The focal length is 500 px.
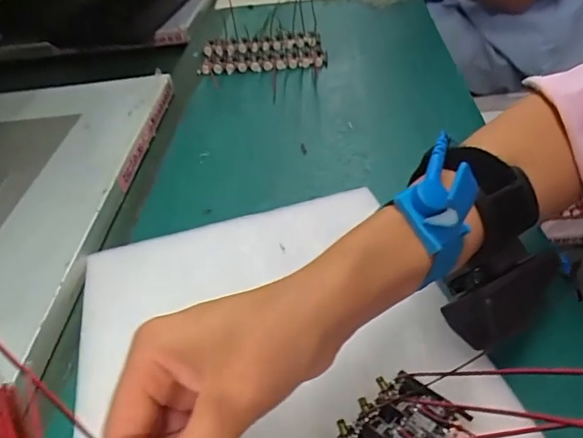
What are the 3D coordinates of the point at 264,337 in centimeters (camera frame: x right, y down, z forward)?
(-0.9, 4.2, 17.8)

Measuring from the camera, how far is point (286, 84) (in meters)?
0.61

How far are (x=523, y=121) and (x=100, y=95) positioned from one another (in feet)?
1.49

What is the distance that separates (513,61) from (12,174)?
39.33 inches

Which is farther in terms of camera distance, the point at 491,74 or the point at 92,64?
the point at 491,74

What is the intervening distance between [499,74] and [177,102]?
0.75m

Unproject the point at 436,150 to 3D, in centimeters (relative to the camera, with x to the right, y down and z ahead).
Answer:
(6.7, -3.1, 23.3)

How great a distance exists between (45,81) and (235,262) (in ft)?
2.22

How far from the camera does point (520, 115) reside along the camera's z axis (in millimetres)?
281

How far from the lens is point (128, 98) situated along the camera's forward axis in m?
0.56

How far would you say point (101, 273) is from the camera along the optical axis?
357 millimetres

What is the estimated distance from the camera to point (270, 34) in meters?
0.73

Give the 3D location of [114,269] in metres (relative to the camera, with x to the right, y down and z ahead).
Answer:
(-0.126, 0.036, 0.359)

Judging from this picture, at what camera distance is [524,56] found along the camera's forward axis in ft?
3.52

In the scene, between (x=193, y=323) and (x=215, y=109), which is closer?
(x=193, y=323)

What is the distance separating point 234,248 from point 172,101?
1.016 feet

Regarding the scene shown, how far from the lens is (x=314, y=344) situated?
184 millimetres

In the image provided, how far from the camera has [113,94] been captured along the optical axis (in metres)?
0.56

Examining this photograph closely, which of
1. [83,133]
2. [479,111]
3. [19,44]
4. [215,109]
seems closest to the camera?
[83,133]

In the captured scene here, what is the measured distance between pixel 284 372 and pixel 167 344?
0.144 ft

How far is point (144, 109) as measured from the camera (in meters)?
0.55

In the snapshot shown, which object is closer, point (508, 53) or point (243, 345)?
point (243, 345)

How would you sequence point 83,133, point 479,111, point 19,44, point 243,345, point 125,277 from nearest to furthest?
point 243,345 → point 125,277 → point 83,133 → point 19,44 → point 479,111
